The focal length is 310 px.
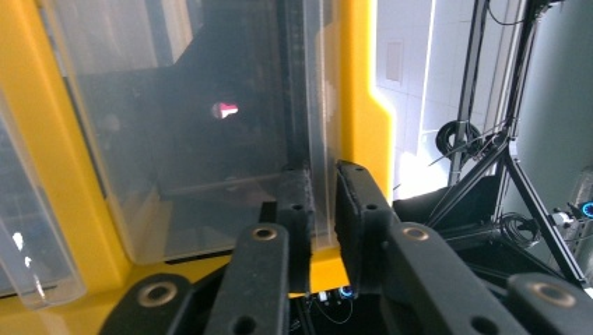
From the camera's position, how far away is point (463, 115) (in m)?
1.480

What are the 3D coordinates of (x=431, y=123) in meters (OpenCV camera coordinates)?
(0.873, -0.282, 1.952)

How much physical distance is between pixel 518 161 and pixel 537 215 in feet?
0.753

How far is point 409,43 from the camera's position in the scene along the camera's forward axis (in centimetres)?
205.5

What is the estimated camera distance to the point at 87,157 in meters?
0.095

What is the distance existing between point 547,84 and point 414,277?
218.2 cm

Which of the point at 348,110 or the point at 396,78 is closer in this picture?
the point at 348,110

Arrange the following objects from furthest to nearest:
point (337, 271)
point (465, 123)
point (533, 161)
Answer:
1. point (533, 161)
2. point (465, 123)
3. point (337, 271)

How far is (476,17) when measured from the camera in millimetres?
1309

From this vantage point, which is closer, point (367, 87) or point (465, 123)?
point (367, 87)

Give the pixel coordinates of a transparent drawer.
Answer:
(189, 140)

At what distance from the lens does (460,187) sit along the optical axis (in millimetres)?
1309

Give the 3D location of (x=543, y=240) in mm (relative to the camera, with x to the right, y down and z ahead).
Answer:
(986, 294, 1201)

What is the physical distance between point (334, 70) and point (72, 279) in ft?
0.345

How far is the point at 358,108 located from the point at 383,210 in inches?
1.43

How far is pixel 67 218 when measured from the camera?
0.304 ft

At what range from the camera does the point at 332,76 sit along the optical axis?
0.079 m

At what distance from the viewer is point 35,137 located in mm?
84
